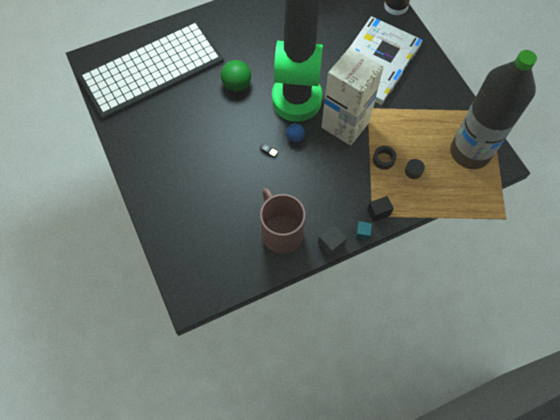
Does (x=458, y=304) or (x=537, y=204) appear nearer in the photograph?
(x=458, y=304)

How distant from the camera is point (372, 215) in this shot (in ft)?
3.829

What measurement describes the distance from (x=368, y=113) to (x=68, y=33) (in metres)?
1.578

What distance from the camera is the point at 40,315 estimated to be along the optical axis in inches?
73.28

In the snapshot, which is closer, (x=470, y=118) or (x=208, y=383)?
(x=470, y=118)

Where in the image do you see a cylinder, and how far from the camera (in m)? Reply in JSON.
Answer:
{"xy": [414, 169], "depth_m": 1.202}

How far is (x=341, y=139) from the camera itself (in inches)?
49.26

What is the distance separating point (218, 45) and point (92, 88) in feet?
0.983

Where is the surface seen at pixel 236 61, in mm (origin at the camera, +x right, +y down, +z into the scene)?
(-92, -318, 1257)

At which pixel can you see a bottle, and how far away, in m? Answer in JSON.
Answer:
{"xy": [495, 111], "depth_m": 1.037}

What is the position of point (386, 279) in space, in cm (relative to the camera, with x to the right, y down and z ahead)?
(34.5, 22.7, 190.7)

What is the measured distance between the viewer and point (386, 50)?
52.04 inches

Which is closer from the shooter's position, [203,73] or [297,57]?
[297,57]

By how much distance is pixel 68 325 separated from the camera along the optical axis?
1848mm

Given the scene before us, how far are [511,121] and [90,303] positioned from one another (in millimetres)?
1389

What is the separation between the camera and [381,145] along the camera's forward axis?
1225 mm

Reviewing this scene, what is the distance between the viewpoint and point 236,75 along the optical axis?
124.7cm

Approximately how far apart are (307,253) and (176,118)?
0.418m

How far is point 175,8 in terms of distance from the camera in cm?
236.0
